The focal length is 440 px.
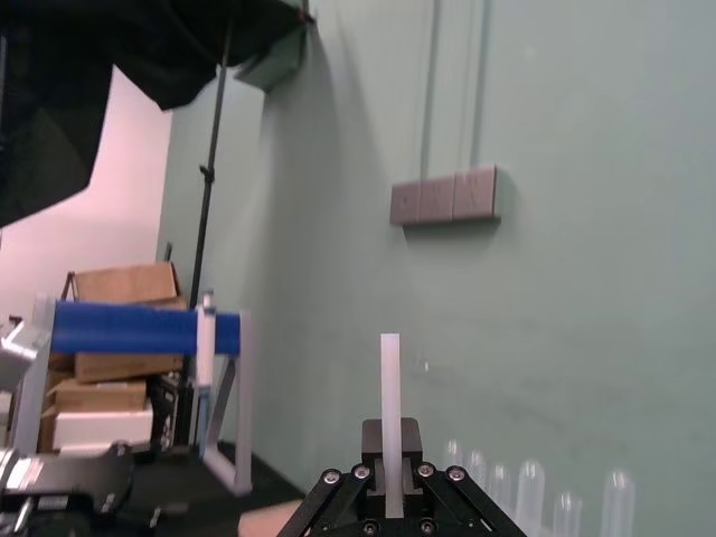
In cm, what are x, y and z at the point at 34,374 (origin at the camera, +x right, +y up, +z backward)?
(-40.1, -12.0, -53.2)

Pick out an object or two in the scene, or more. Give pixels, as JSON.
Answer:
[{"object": "rod", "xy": [388, 386]}]

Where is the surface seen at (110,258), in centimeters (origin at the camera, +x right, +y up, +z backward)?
(-136.5, 9.0, -236.9)

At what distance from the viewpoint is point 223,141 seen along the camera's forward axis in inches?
73.81

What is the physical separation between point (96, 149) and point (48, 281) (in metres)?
1.360

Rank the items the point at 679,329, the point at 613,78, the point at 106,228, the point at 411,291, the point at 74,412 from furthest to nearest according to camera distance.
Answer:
the point at 106,228 → the point at 74,412 → the point at 411,291 → the point at 613,78 → the point at 679,329

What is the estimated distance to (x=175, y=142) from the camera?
8.081 feet

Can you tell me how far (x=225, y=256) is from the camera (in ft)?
5.680

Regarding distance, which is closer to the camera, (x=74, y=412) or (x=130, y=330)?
(x=130, y=330)

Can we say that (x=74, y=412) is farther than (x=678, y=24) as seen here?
Yes

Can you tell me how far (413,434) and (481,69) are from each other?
0.862m

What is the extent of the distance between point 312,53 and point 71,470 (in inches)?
51.45

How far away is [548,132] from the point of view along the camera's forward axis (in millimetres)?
733

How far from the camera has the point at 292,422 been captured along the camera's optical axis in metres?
1.239

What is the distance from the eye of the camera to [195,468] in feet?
2.420

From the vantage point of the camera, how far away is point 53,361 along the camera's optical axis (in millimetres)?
1841

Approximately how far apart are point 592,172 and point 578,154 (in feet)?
0.128

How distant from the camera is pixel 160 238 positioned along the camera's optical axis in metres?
2.488
